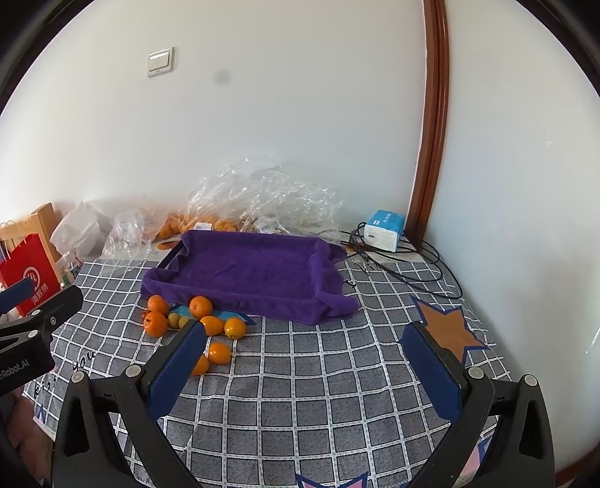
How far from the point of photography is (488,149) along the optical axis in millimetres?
363

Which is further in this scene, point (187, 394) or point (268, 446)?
point (187, 394)

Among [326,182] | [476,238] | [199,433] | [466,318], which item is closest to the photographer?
[199,433]

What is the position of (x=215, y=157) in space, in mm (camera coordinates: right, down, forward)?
(-251, -276, 574)

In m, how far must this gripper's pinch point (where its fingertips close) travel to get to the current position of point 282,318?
0.249

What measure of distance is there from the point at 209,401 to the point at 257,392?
64 mm

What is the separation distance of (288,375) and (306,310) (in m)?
0.107

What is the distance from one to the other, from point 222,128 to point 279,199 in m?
0.260

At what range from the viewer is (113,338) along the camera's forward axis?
278 millimetres

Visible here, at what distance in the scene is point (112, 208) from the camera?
23.53 inches

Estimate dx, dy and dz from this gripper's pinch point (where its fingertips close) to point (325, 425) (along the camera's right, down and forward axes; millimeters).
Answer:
(24, 166, 92)

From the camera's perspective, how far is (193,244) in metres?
0.514

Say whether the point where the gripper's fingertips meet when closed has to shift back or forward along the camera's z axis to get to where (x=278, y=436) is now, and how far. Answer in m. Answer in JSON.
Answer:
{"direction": "forward", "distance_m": 0.079}

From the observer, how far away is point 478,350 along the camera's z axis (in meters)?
0.298

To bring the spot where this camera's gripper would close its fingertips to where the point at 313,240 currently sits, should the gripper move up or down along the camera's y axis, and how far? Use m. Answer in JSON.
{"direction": "up", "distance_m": 0.073}

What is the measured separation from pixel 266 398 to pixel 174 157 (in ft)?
2.126

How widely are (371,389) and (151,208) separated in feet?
2.272

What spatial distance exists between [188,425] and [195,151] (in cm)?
63.8

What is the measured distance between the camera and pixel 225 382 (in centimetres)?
25.9

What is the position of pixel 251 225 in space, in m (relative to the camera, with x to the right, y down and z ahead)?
(-0.132, -0.077, 0.566)

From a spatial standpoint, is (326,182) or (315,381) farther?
(326,182)

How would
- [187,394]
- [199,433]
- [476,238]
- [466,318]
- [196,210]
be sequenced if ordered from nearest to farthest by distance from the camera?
[199,433]
[187,394]
[466,318]
[476,238]
[196,210]

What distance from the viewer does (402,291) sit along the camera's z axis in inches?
17.17

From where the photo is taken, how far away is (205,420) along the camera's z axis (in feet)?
0.682

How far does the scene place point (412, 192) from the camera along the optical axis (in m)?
0.674

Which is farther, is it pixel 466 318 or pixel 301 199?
pixel 301 199

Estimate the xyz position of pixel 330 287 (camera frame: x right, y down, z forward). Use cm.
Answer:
(4.7, 5.6, 41.0)
